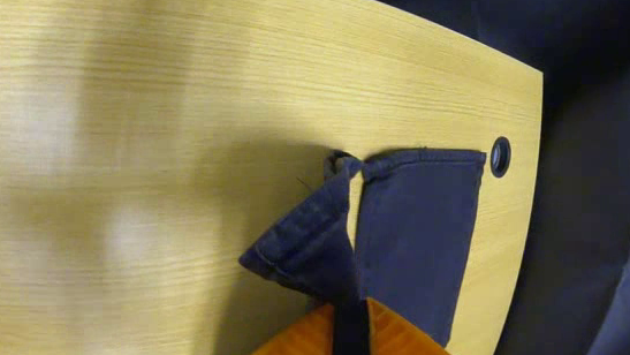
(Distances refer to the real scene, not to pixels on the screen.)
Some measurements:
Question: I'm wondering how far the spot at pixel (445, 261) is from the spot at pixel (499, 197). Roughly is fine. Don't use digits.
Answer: six inches

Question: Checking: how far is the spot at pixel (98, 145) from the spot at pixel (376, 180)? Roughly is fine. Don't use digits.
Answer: eight inches

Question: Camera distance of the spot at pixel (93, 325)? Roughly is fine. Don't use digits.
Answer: eight inches

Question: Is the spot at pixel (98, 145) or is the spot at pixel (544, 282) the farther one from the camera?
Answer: the spot at pixel (544, 282)

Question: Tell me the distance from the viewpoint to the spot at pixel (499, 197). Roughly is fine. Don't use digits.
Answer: seventeen inches

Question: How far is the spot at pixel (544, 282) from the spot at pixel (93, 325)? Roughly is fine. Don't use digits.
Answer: twenty-four inches

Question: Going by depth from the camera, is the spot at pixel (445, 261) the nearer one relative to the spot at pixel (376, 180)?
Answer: no

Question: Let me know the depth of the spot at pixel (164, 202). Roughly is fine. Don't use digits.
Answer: eight inches

